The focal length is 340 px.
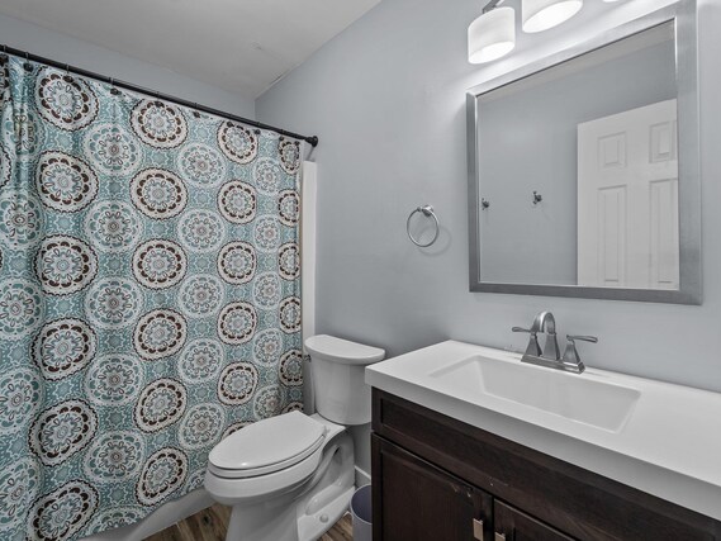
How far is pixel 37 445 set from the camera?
1.29m

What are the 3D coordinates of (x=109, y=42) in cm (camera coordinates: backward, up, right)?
(-199, 133, -146)

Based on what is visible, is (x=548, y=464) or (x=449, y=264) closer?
(x=548, y=464)

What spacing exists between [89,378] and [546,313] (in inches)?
68.5

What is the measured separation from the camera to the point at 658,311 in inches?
35.9

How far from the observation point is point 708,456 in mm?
570

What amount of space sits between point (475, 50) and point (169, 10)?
1.61 metres

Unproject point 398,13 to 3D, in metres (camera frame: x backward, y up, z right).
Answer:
(-1.56, 1.18, 0.17)

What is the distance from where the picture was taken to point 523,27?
1.03 m

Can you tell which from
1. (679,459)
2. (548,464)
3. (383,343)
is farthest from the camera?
(383,343)

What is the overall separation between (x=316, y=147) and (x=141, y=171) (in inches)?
37.3

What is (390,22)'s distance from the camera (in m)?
1.60

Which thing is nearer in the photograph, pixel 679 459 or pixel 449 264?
pixel 679 459

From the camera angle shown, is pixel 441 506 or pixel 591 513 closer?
pixel 591 513

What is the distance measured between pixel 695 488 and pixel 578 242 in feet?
2.33

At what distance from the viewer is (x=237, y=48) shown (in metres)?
2.04

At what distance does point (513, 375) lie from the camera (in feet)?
3.52

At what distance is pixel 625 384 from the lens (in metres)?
0.88

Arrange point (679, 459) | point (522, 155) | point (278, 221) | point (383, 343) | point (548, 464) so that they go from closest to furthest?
point (679, 459)
point (548, 464)
point (522, 155)
point (383, 343)
point (278, 221)

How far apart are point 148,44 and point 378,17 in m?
1.39

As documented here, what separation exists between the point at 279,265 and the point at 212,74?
145 cm

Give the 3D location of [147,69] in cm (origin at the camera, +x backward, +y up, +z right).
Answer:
(-221, 130, -138)

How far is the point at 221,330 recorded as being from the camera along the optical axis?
176 cm
